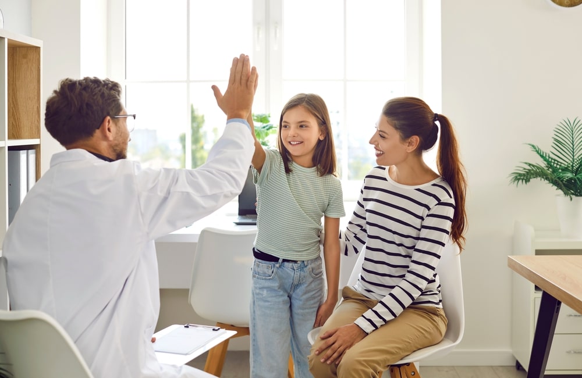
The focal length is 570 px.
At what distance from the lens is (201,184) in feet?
4.10

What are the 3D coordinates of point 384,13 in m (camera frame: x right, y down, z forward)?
(0.53, -0.99, 3.22)

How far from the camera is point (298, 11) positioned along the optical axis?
3.23 meters

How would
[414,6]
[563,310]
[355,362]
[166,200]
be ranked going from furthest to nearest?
1. [414,6]
2. [563,310]
3. [355,362]
4. [166,200]

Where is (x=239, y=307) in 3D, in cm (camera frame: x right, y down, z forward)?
(-19, 44, 211)

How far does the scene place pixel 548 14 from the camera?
2762 mm

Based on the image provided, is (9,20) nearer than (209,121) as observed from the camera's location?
Yes

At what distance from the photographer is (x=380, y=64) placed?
3244mm

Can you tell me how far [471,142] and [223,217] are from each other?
1291 mm

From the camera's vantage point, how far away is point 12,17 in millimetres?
2662

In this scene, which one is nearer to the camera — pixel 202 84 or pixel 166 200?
pixel 166 200

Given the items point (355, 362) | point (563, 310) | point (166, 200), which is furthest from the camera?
point (563, 310)

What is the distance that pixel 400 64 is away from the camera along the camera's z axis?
3.24m

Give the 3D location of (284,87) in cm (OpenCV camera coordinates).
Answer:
(-4, -58, 325)

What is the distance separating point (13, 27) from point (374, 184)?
1.90 m

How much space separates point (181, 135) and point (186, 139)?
0.04 m

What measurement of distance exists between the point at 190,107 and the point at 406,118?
176cm

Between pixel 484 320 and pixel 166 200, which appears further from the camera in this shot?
pixel 484 320

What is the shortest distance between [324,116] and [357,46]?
1509 millimetres

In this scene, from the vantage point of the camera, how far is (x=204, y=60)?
325 centimetres

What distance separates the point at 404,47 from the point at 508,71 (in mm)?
646

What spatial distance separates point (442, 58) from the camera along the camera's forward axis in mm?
2785

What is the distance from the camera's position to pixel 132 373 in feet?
3.97
